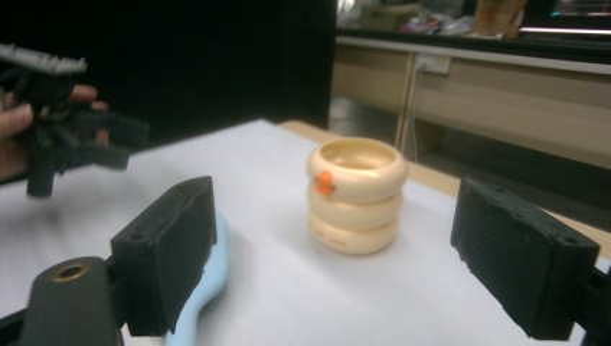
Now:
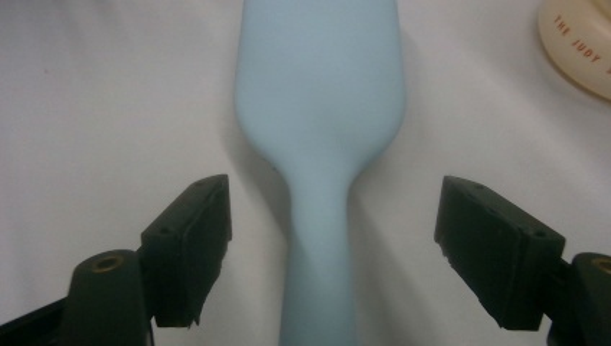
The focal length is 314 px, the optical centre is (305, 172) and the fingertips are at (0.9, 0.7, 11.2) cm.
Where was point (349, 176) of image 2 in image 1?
[199, 303]
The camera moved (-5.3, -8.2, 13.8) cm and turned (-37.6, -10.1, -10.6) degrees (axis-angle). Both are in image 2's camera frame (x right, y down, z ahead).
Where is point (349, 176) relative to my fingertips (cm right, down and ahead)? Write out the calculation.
In image 1: (199, 303)
Lens distortion: small
Without the rotation = (199, 303) rotated by (37.6, 10.1, 10.6) degrees = (260, 72)
Disparity in y = 72 - 176 = -104 px
Pixels from centre = 72 - 172 = -100 px
Depth = (focal length · move down - pixels from centre · move ahead) / disparity = (314 · (-8.2) - (-100) · 13.8) / (-104) = (-2574.8 - (-1380)) / (-104) = -1194.8 / (-104) = 11.5 cm
Right of the camera = (x - centre x) · depth / focal length = (349 - 305) · 11.5 / 314 = 1.6 cm
Down from the camera = (y - centre y) · depth / focal length = (176 - 172) · 11.5 / 314 = 0.1 cm
From the fingertips = (right, down, depth) - fingertips = (1.6, 0.1, 11.5) - (0.9, 0.7, 11.2) = (0.7, -0.6, 0.3) cm
Would the fingertips close on that exact spot? yes
